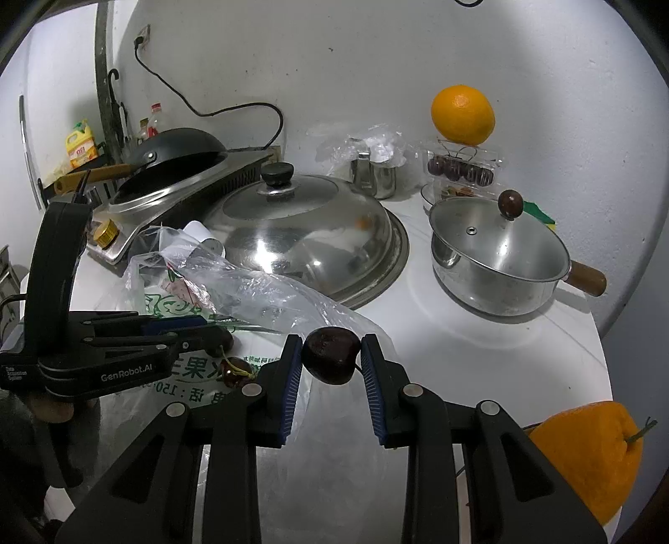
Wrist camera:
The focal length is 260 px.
A string stretched from the loose cherry @ x=236, y=372 to the black pan @ x=175, y=155 would measure 48 centimetres.
In this image, the depth of the orange @ x=463, y=114 is roughly 26 centimetres.
For the surface at x=290, y=185 versus the lidded saucepan @ x=497, y=259, closer to the camera is the lidded saucepan @ x=497, y=259.
Along the camera's viewing axis, the loose cherry @ x=236, y=372 is 17 centimetres out.
The distance from the camera to the white counter @ x=543, y=355 is 18 centimetres.
The actual distance between the orange @ x=463, y=114 and the steel cup @ x=374, y=175 is close to 19 centimetres.
